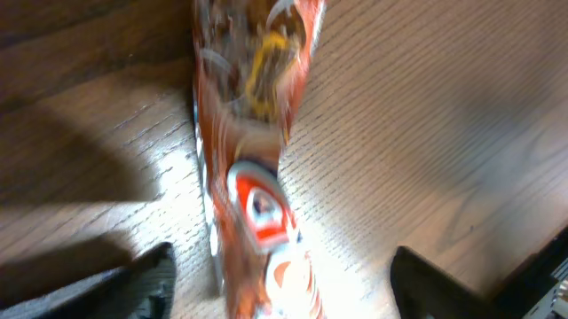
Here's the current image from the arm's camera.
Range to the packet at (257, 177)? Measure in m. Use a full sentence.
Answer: The packet at (257, 177) lies at roughly 0.085 metres from the camera.
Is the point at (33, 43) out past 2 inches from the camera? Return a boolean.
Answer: True
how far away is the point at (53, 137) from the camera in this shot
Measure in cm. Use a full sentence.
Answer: Along the camera's viewing axis, the point at (53, 137) is 8.7 centimetres out.
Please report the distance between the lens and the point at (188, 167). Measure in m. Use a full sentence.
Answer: The distance from the camera to the point at (188, 167) is 0.110 metres.
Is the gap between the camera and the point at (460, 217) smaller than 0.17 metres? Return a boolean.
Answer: False
